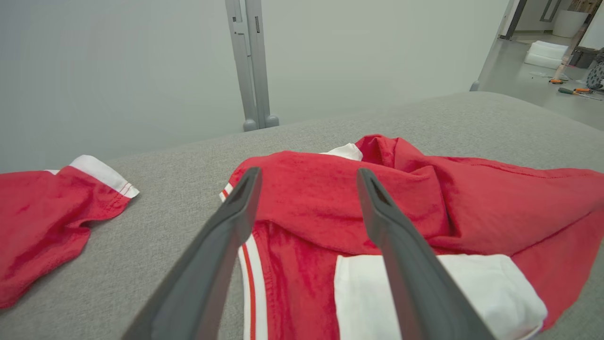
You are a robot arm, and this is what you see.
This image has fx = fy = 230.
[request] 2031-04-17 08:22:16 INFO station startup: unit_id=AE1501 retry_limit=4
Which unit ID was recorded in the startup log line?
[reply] AE1501
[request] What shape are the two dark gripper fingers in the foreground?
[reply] They are long, narrow bars that angle in toward each other at the top.
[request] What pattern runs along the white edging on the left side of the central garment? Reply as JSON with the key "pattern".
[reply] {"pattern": "stripes"}
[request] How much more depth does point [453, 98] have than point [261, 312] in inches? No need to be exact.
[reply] 14 inches.
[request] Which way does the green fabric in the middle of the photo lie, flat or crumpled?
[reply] It's red, not green, and crumpled.
